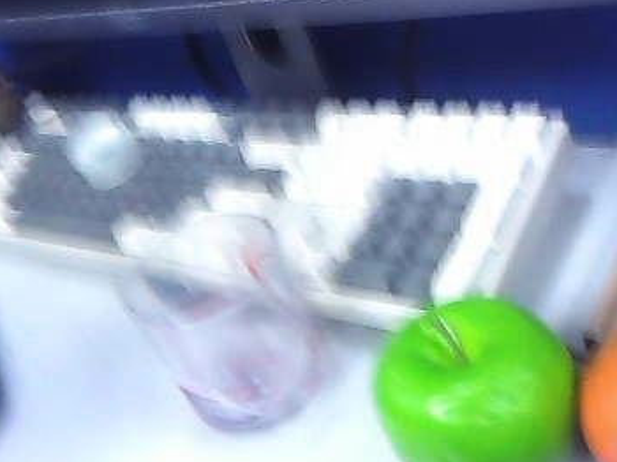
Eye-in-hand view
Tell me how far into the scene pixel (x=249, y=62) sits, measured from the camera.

53 cm.

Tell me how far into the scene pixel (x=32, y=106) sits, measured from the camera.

67 cm.

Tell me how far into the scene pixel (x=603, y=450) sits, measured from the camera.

29 cm.

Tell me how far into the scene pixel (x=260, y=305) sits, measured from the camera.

36 cm.

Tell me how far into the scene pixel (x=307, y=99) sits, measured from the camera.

52 cm.

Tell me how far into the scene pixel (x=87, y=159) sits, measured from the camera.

55 cm.

